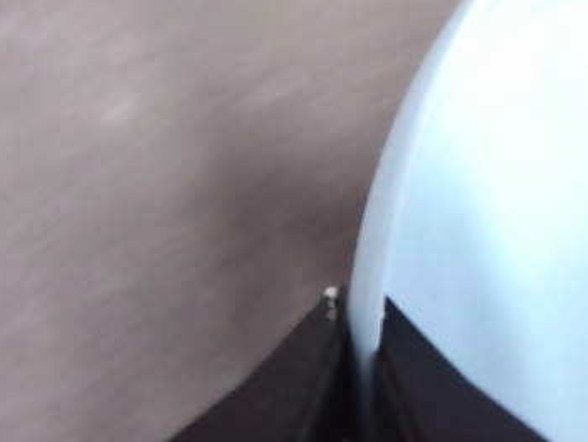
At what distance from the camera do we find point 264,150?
1.217ft

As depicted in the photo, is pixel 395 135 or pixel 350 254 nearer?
pixel 395 135

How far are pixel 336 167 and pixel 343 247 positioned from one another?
1.64 inches

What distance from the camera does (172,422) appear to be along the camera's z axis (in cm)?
32.3

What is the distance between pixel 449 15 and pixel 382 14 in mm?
36

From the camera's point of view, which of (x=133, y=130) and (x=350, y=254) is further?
(x=133, y=130)

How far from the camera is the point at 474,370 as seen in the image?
16.2 cm

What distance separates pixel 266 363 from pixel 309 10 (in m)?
0.328

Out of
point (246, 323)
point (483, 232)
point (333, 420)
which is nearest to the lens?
point (333, 420)

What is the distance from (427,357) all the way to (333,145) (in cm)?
27.1

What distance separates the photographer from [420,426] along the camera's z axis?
0.283 feet

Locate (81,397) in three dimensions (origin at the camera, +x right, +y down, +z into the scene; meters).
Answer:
(-0.087, 0.072, 0.330)

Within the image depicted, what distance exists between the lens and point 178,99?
387 millimetres

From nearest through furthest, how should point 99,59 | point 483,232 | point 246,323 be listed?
point 483,232 < point 246,323 < point 99,59

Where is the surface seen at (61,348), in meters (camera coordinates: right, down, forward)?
(-0.098, 0.054, 0.339)

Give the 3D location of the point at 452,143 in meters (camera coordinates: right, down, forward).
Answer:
(0.033, -0.016, 0.158)

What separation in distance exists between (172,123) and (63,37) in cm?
8.3

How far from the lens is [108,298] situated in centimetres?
34.7

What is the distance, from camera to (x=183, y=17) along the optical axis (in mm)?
408

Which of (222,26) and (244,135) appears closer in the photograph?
(244,135)

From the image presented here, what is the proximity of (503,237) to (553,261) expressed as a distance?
1.8 cm

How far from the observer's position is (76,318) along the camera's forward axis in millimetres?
344

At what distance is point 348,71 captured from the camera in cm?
38.6
